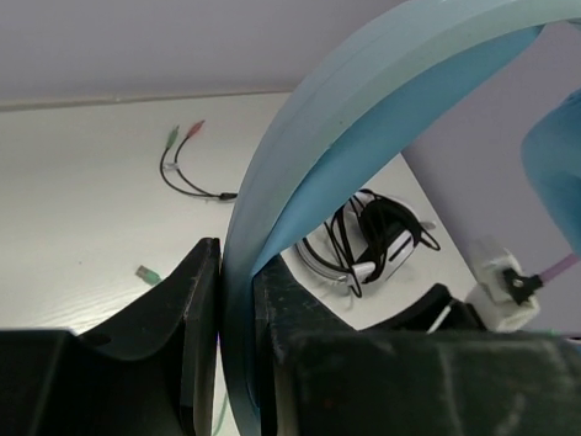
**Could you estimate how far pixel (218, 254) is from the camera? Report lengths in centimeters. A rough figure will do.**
13

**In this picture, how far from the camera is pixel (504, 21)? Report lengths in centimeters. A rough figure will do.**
10

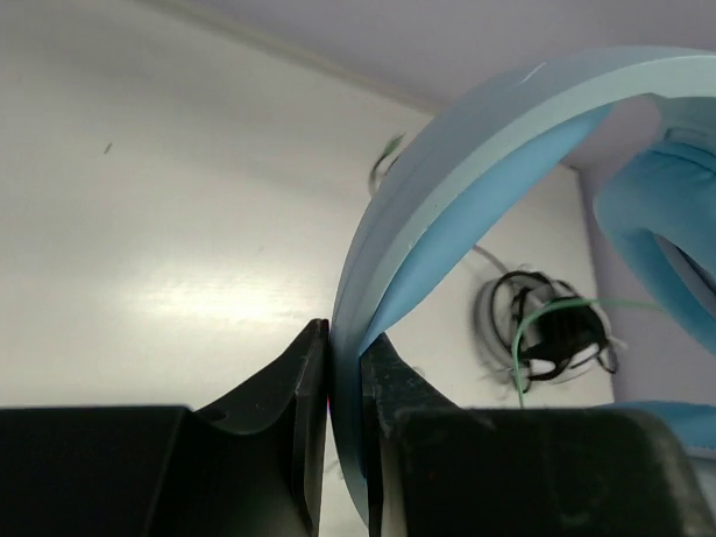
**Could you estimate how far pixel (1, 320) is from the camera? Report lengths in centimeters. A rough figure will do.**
33

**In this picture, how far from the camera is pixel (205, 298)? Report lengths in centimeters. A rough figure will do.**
42

